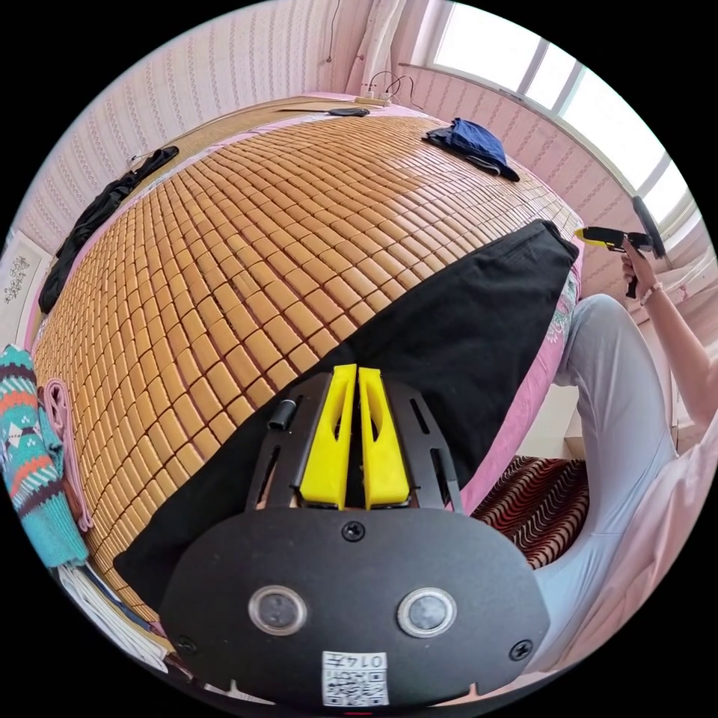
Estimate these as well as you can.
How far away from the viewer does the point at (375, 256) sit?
25.8 centimetres

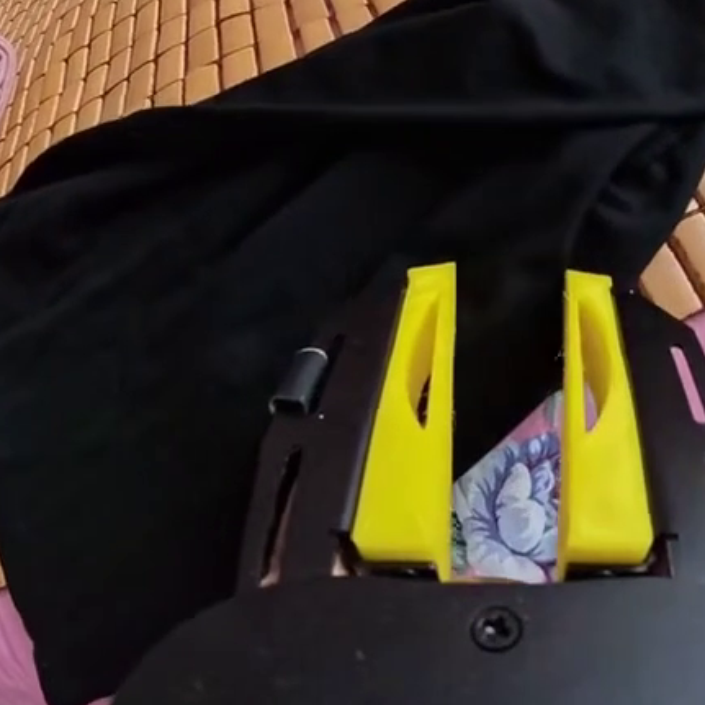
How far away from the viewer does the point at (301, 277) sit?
22.2 centimetres

